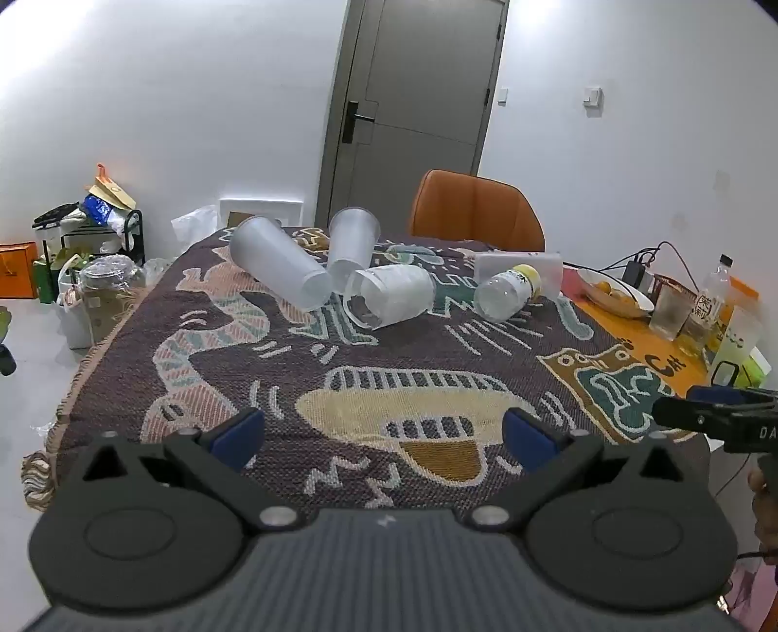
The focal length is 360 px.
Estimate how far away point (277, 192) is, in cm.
180.2
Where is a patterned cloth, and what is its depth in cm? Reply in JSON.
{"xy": [390, 415], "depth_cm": 30.5}
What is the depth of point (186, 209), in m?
1.704
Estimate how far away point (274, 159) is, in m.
1.706
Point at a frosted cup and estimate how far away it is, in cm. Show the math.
Location: (260, 249)
Edge pixels: (266, 285), (297, 243)
Apparent size = sqrt((297 - 266)^2 + (285 - 243)^2) = 52 px
Real size: about 6.6 cm
Depth = focal length * real size / apparent size = 360 * 6.6 / 52 = 45.7 cm
